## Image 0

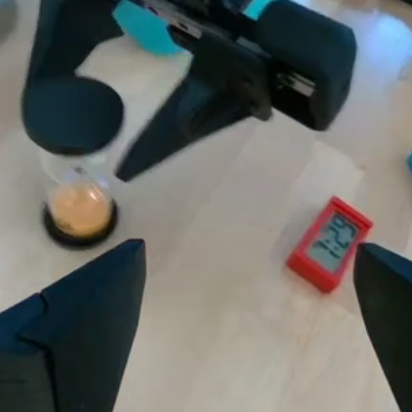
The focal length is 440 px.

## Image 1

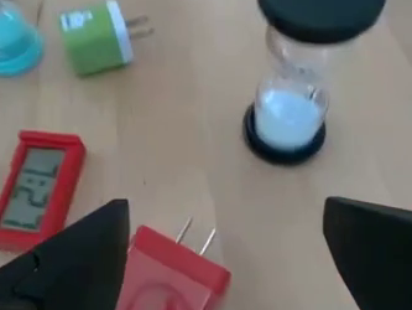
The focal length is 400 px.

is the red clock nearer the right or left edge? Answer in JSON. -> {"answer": "left"}
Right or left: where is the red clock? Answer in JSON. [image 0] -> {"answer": "right"}
